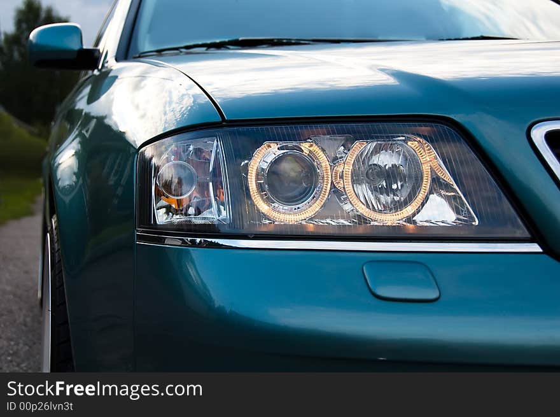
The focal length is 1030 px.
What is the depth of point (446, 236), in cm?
138.8
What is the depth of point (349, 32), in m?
2.20
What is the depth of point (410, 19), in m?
2.28
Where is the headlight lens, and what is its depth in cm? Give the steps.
Location: (322, 183)
Opposite edges: (137, 177), (503, 196)
Apparent span = √((503 − 137)² + (196 − 177)²) = 366 px
Physical span ≈ 50.5 cm
Distance from the camera = focal length × physical span ÷ apparent span = 1030 × 50.5 ÷ 366 = 142.1 cm
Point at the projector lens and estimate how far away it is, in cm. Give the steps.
Location: (291, 178)
Opposite edges: (279, 203), (303, 153)
Apparent span = √((303 − 279)² + (203 − 153)²) = 55 px
Physical span ≈ 7.6 cm
Distance from the camera = focal length × physical span ÷ apparent span = 1030 × 7.6 ÷ 55 = 142.3 cm
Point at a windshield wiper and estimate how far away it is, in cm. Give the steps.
Location: (259, 43)
Opposite edges: (133, 56), (404, 39)
Apparent span = √((404 − 133)² + (56 − 39)²) = 272 px
Physical span ≈ 56.6 cm
Distance from the camera = focal length × physical span ÷ apparent span = 1030 × 56.6 ÷ 272 = 214.3 cm
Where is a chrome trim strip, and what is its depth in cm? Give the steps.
Location: (343, 246)
Opposite edges: (136, 236), (540, 249)
Apparent span = √((540 − 136)² + (249 − 236)²) = 404 px
Physical span ≈ 53.6 cm
Distance from the camera = focal length × physical span ÷ apparent span = 1030 × 53.6 ÷ 404 = 136.7 cm
